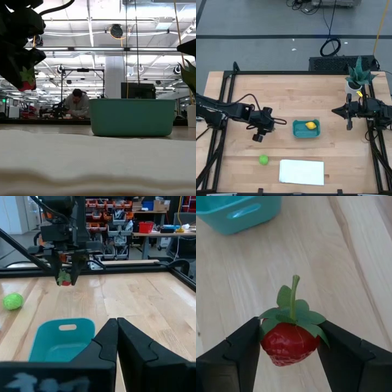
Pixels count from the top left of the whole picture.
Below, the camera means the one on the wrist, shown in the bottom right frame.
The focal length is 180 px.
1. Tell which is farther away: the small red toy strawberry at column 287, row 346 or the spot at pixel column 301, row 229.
The spot at pixel column 301, row 229.
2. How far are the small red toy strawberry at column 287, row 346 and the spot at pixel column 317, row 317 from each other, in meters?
0.028 meters.
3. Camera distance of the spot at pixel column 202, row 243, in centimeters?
20.2 centimeters.
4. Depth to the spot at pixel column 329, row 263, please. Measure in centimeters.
19.7 centimeters.
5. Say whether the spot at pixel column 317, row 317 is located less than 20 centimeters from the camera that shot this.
Yes.
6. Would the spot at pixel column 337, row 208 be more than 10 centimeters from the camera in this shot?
Yes.
